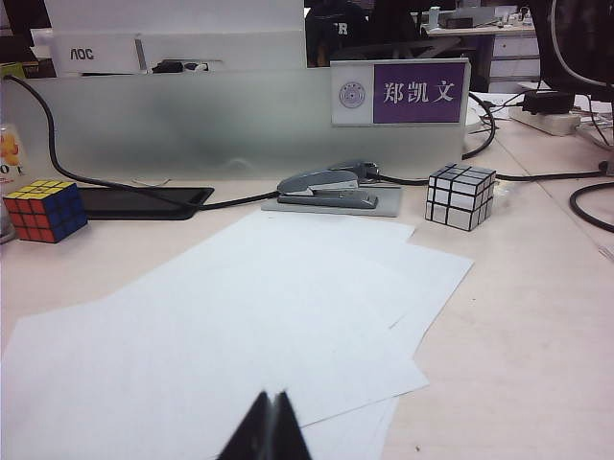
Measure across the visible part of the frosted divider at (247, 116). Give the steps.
Actual size ≈ 15.8 cm
Edges: (247, 72), (249, 177)
Size in pixels = √((249 − 247)² + (177 − 72)²) = 105 px
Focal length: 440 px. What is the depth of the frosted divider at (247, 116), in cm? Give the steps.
Depth = focal length × actual size ÷ size in pixels = 440 × 15.8 ÷ 105 = 66.2 cm
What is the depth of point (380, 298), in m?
0.394
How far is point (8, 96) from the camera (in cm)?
67.4
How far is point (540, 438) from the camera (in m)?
0.262
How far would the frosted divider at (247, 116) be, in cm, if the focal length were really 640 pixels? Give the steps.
Depth = focal length × actual size ÷ size in pixels = 640 × 15.8 ÷ 105 = 96.3 cm
